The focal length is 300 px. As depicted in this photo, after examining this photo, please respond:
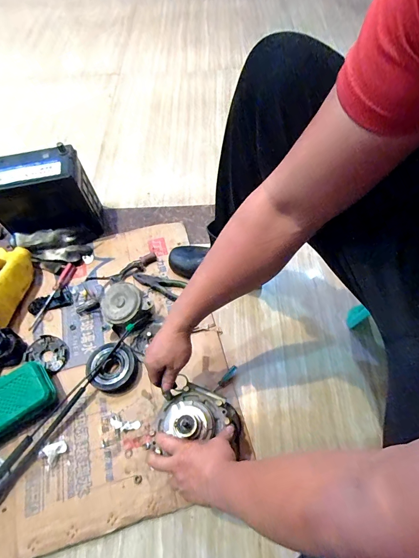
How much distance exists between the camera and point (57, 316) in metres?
0.75

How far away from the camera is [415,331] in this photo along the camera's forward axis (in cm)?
33.2

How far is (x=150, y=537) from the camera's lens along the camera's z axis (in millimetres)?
507

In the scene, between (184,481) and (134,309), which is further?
(134,309)

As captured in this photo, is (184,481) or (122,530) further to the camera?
(122,530)

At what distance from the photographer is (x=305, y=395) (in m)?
0.62

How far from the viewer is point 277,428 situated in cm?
58.8

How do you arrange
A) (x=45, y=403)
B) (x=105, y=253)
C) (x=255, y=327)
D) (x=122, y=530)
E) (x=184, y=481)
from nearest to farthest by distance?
(x=184, y=481) < (x=122, y=530) < (x=45, y=403) < (x=255, y=327) < (x=105, y=253)

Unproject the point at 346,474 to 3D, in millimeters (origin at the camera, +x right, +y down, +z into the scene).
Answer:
(100, 142, 201)

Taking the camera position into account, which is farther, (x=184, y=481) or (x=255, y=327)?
(x=255, y=327)

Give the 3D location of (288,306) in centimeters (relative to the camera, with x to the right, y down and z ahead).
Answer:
(20.0, 7.2, 74.5)

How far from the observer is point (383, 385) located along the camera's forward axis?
2.038ft

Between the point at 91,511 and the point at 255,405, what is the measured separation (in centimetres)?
36.6

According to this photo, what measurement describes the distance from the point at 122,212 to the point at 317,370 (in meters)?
0.70

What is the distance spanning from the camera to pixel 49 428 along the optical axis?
59.3 centimetres

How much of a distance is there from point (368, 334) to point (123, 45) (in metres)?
1.54

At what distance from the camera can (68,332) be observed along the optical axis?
2.392 feet

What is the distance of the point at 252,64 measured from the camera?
402mm

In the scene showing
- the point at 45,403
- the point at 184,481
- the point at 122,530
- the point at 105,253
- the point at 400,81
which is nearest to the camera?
the point at 400,81

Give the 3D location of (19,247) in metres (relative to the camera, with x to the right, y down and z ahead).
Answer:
(-0.486, -0.075, 0.801)

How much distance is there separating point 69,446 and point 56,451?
23mm

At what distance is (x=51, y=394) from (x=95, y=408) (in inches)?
3.58

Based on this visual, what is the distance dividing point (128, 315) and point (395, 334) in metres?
0.52
